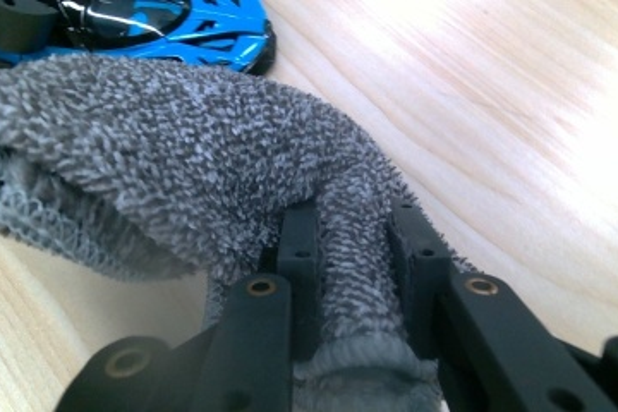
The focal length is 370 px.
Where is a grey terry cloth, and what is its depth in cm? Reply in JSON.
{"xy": [134, 162], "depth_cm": 6.8}
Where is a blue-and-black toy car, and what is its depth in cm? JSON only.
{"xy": [9, 31], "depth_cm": 11.5}
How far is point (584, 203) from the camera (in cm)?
14.7
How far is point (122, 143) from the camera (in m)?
0.068
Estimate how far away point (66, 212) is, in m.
0.072
